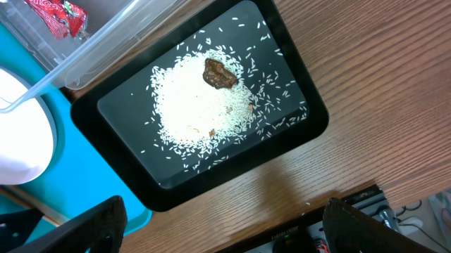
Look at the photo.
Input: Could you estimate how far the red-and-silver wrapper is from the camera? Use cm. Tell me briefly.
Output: Around 22.8 centimeters.
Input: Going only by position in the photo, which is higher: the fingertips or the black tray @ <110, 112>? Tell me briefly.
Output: The black tray @ <110, 112> is higher in the photo.
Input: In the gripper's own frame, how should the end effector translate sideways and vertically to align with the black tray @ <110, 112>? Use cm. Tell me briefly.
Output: You'd move 15.9 centimeters left and 4.4 centimeters down.
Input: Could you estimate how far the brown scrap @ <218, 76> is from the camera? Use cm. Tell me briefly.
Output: Around 26.7 centimeters.
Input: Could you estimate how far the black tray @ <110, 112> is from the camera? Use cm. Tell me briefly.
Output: Around 31.6 centimeters.
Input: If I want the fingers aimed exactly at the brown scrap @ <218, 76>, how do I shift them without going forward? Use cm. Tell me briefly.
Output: Adjust 0.7 centimeters left and 1.2 centimeters up.
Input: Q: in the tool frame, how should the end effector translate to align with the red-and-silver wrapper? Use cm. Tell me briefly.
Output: Just 16.2 centimeters left and 7.7 centimeters up.
